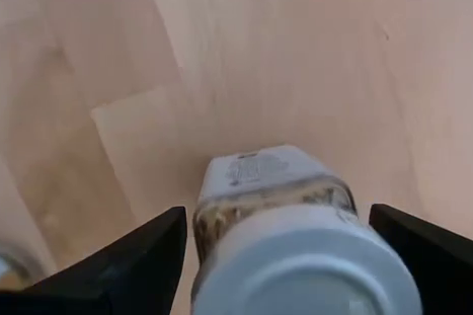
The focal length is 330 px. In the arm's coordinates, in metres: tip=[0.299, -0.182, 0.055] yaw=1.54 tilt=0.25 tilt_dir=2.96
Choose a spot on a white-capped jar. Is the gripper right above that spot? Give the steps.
White-capped jar: pixel (297, 269)
Going straight down, the gripper lands at: (274, 224)
Offset right in the image ≈ -0.002 m
Offset up in the image ≈ 0.005 m, ignoring height (the point only appears below the landing spot because of the viewpoint)
Image right, in the arm's axes = (cos(yaw), sin(yaw)) = (cos(1.54), sin(1.54)) = (0.031, 1.000)
Image up, in the arm's axes = (-sin(yaw), cos(yaw)) = (-1.000, 0.031)
Move = offset right · image right + offset up · image up = -0.002 · (0.031, 1.000) + 0.005 · (-1.000, 0.031) = (-0.005, -0.002) m
Target = tip + move = (0.299, -0.182) + (-0.005, -0.002) = (0.294, -0.184) m
Length of the move = √((-0.005)² + (-0.002)²) = 0.005 m
Lined up (within 0.02 m)? 0.005 < 0.02, so yes
